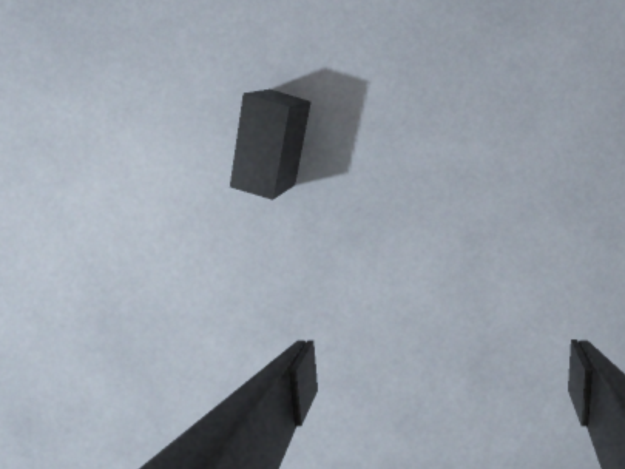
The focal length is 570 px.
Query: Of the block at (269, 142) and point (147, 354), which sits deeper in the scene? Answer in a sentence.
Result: Of the pair the block at (269, 142) and point (147, 354), the one farther out is point (147, 354).
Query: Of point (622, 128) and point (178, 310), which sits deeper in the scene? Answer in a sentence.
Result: Of the pair point (622, 128) and point (178, 310), the one farther out is point (178, 310).
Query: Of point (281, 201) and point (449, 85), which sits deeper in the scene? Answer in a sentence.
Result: Of the pair point (281, 201) and point (449, 85), the one farther out is point (281, 201).
